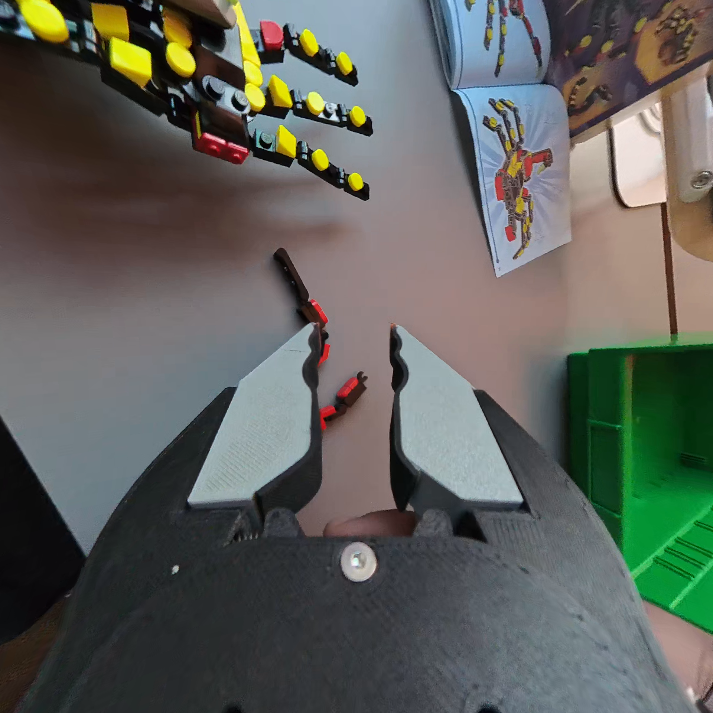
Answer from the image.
What's the z-distance of the surface at <583, 603> from the camera? -> 5 cm
Estimate the distance between the camera and the surface at <551, 265>. -> 26 cm
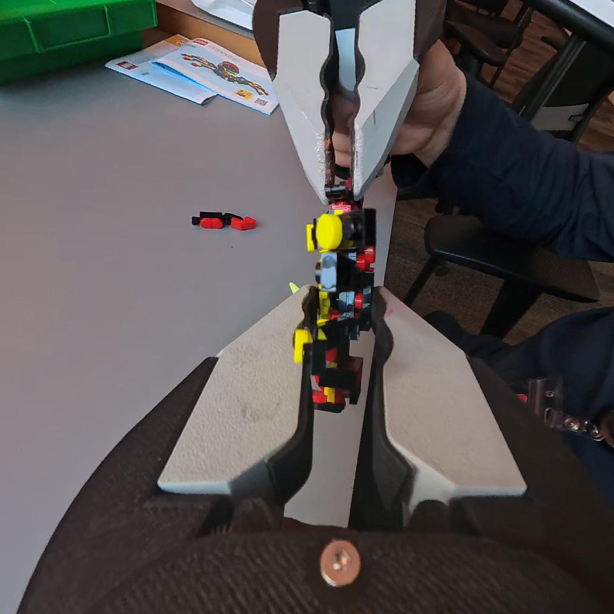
What's the z-distance of the surface at <585, 428> from the camera? -> 21 cm
Estimate the distance between the camera and the surface at <221, 242>. -> 27 cm
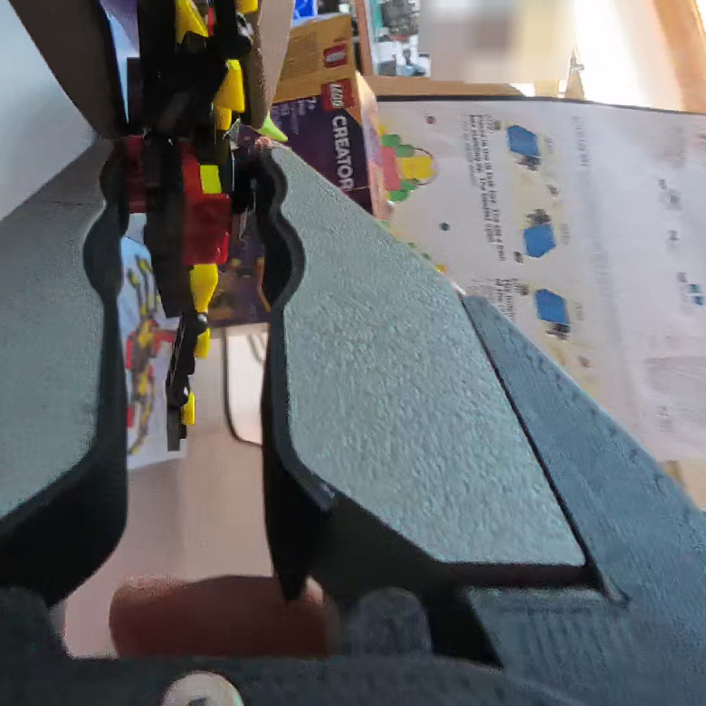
What's the z-distance of the surface at <360, 81> from the camera? -> 46 cm
Estimate the distance between the camera and the surface at <38, 234>. -> 10 cm
